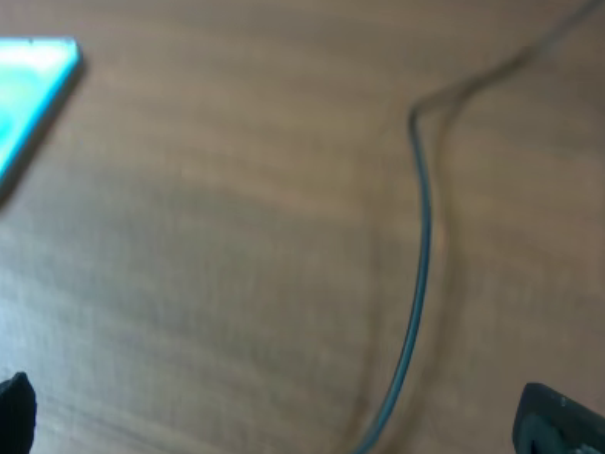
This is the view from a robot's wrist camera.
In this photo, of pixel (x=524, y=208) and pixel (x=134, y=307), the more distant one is pixel (x=524, y=208).
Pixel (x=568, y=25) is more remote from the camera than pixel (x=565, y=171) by 11.0 cm.
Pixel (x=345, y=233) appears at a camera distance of 24.0 cm.
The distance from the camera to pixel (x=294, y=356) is 19.8 cm.
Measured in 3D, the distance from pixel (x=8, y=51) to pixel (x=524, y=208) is 32.9 cm.
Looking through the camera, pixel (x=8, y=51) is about 31.6 cm away.
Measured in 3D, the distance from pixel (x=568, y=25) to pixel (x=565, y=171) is 17.6 cm.
